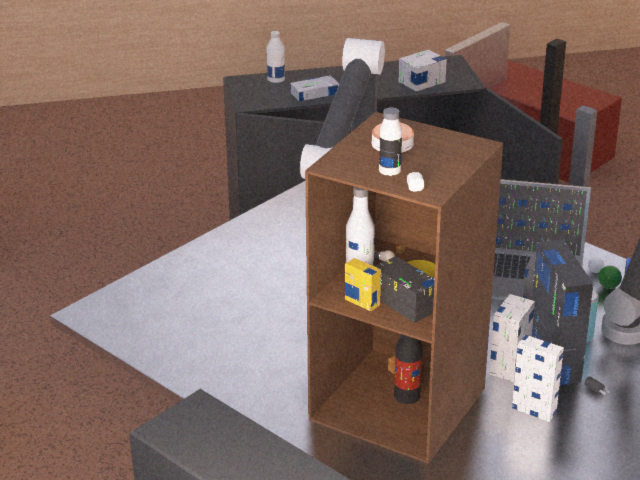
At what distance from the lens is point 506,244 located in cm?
353.1

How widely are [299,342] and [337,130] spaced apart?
0.519 meters

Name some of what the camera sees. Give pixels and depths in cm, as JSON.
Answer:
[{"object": "ball", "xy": [609, 277], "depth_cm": 337.0}]

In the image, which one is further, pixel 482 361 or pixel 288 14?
pixel 288 14

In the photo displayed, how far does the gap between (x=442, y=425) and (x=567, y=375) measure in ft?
1.229

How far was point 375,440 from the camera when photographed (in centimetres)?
289.7

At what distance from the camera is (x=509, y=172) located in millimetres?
4556

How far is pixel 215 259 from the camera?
11.604ft

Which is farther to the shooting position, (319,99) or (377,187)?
(319,99)

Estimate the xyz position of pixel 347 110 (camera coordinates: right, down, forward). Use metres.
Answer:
(0.067, -0.314, 3.227)

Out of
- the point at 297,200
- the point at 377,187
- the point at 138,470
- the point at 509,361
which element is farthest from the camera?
the point at 297,200

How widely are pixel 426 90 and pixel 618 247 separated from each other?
1.241 meters

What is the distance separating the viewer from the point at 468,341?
2.864 meters

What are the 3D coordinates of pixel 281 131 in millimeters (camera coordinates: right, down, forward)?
(-127, -358, 4397)

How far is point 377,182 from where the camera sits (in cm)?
259.2

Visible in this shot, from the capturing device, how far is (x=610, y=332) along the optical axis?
3202 mm

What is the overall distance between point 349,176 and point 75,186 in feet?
10.939

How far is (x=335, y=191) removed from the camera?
276.9 centimetres
